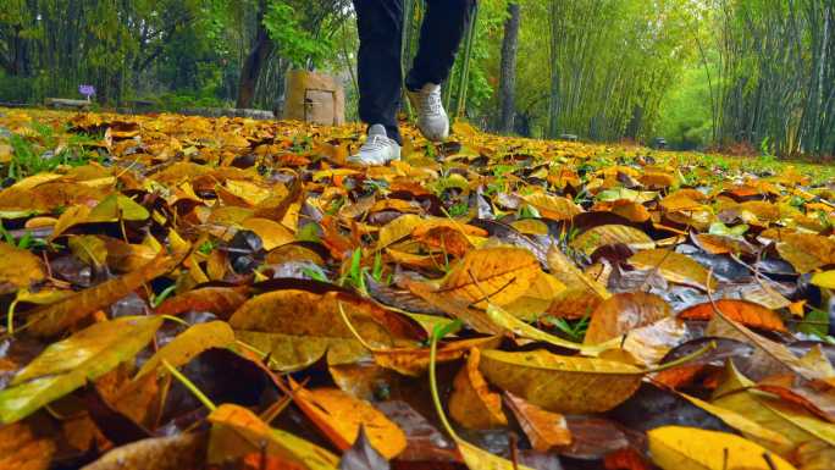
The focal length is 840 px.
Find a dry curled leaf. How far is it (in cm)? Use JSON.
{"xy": [475, 398], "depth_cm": 59.3}
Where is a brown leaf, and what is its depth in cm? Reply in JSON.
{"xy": [97, 297], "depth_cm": 65.0}
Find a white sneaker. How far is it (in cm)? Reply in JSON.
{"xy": [430, 112], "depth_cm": 286.6}
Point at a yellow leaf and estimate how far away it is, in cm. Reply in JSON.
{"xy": [562, 380], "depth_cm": 59.8}
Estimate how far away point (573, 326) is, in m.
0.771
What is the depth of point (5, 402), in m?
0.516
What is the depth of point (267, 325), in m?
0.655
